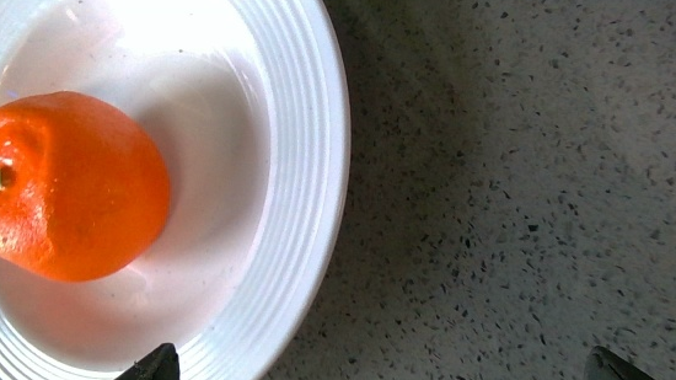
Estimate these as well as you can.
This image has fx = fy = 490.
For the gripper to line up with the white ridged plate at x=209, y=42, what vertical move in the tool frame is needed?
[A] up: 4cm [B] down: 4cm
=> [A]
How big is the sideways gap from the hand to the white ridged plate at x=209, y=42, and which way?
[A] right: 6cm [B] left: 6cm
=> [B]
how much to nudge the hand left or right for the orange at x=64, y=188
[A] left: 10cm [B] right: 10cm
=> [A]
How far ahead of the fingertips is the white ridged plate at x=209, y=42, measured along the gripper's pointing direction?
[A] 14cm [B] 23cm
=> [A]
Need depth of the orange at x=64, y=188 from the camera.
[A] 17cm [B] 10cm
=> [A]
